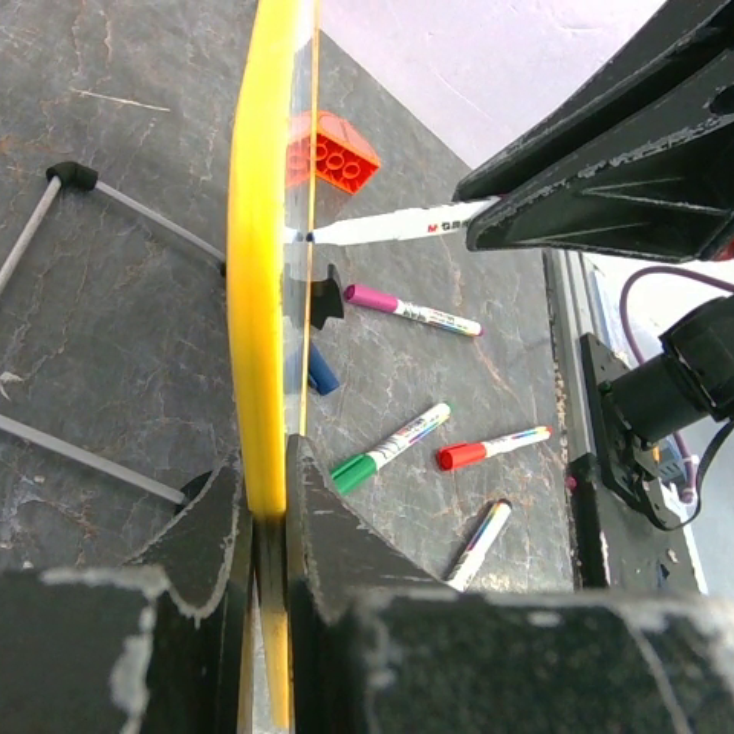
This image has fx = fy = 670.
Which one is closer to the fingertips here, the marker at pixel (367, 462) or the board at pixel (272, 136)?
board
